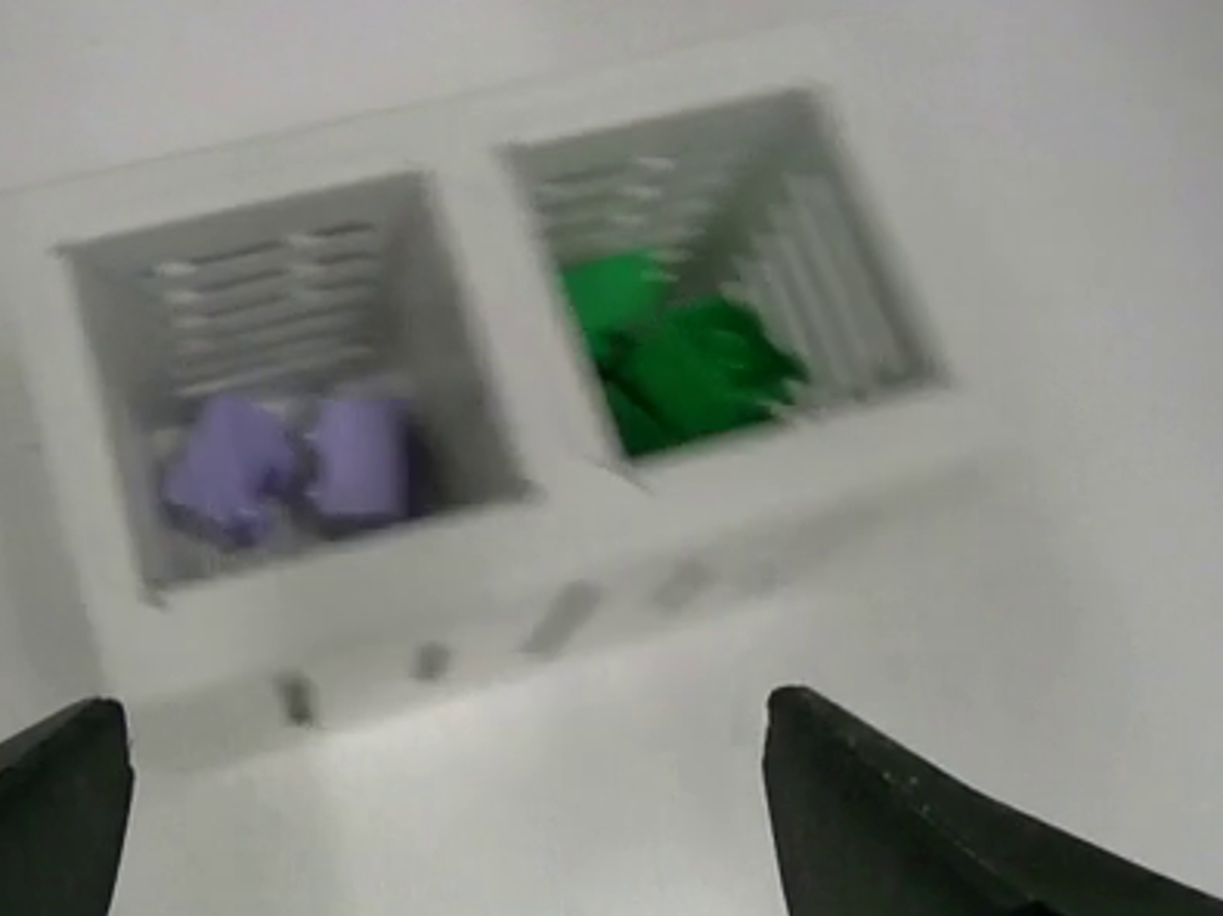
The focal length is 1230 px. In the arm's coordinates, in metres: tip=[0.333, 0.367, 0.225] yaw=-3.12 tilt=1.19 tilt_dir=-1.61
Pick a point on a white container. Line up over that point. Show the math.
White container: at (422, 632)
Going straight down, the gripper lands at: (370, 853)
Error right in the picture: about 0.005 m
Error up in the picture: about 0.032 m
Picture right, in the arm's axes = (cos(yaw), sin(yaw)) = (cos(-3.12), sin(-3.12)) = (-1.000, -0.022)
Picture up, in the arm's axes = (-sin(yaw), cos(yaw)) = (0.022, -1.000)
Move = error right * picture right + error up * picture up = 0.005 * (-1.000, -0.022) + 0.032 * (0.022, -1.000) = (-0.004, -0.032) m
Goal = tip + move = (0.333, 0.367) + (-0.004, -0.032) = (0.329, 0.335) m
Distance to move = sqrt((-0.004)^2 + (-0.032)^2) = 0.032 m
Already lined up (within 0.02 m)? 0.032 >= 0.02, so no
